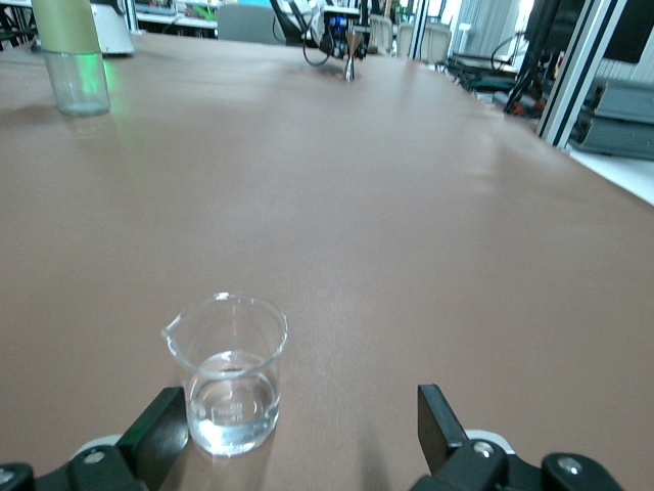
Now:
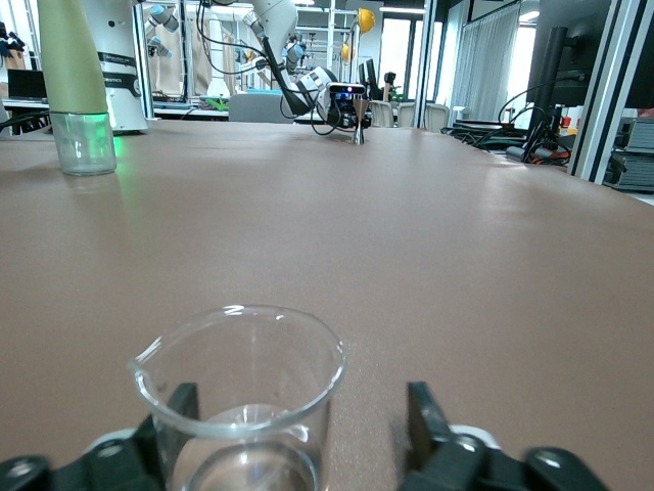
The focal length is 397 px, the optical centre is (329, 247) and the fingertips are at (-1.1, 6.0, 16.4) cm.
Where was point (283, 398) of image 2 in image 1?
[254, 348]
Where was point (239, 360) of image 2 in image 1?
[226, 322]
